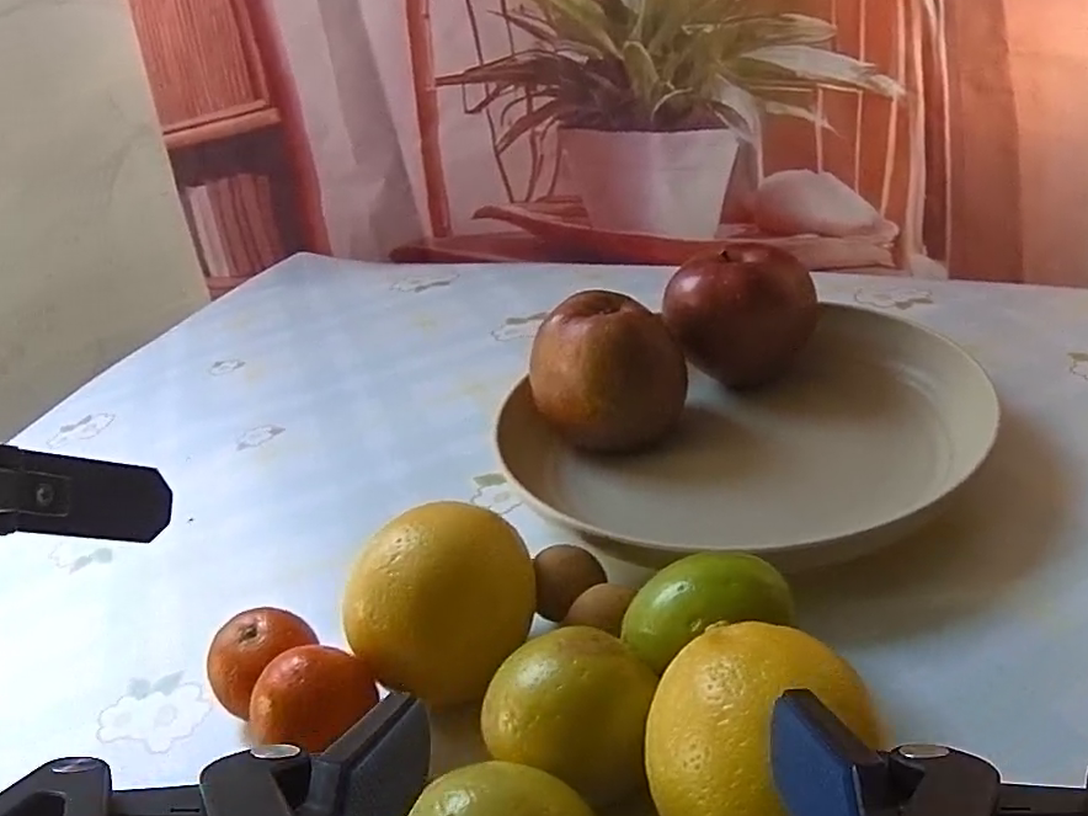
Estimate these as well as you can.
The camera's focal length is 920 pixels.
### Mirror the photo across its vertical centre line. From the brownish apple located at (609,373), which way is the orange located at (315,689) now, right or left?
right

### If the camera were centred on the green fruit located at (691,596) and should pan to centre the orange located at (315,689), which pan direction would be an error, right or left?
right

### If a fog effect that thickens with distance were added to this image, which of the brownish apple located at (609,373) or the orange located at (315,689) would look more washed out?
the brownish apple

